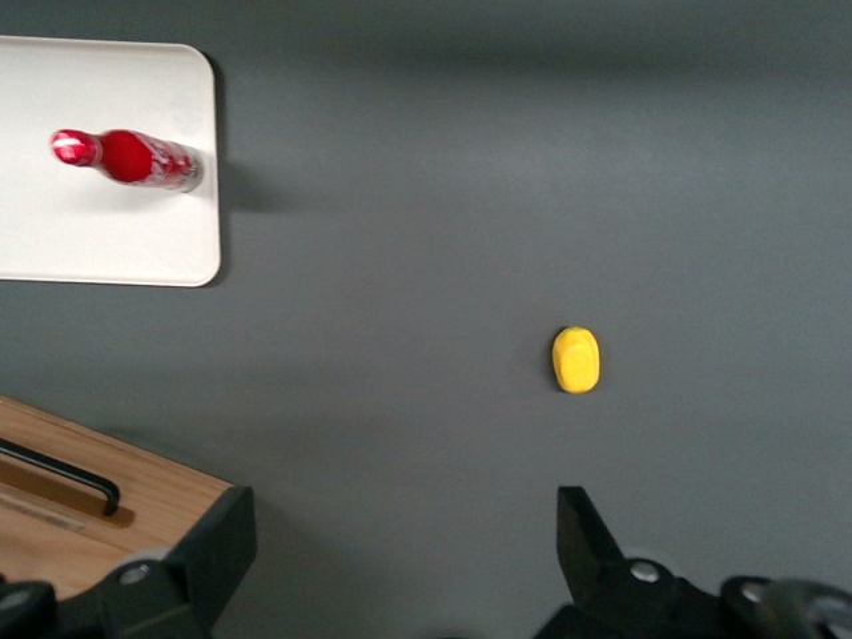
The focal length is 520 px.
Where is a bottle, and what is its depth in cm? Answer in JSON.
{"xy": [135, 159], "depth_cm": 46.4}
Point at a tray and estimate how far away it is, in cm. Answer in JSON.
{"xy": [75, 225], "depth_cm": 59.7}
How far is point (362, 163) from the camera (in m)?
0.586
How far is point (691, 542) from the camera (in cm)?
67.9
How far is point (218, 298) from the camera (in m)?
0.616
